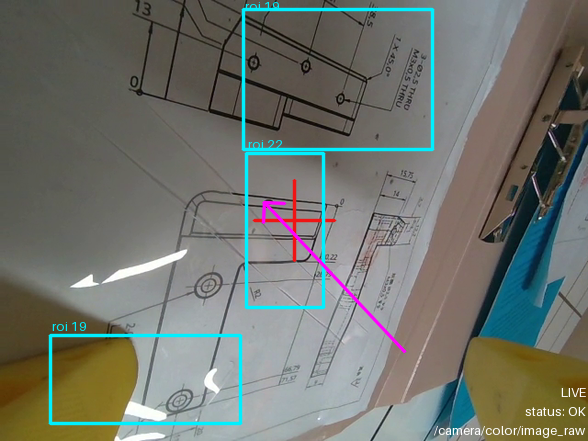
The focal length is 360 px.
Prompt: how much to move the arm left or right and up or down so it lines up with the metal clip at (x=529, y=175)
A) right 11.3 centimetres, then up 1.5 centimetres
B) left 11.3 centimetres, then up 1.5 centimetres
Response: A)

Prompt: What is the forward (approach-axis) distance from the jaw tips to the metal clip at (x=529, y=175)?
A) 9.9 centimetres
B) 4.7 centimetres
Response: A)

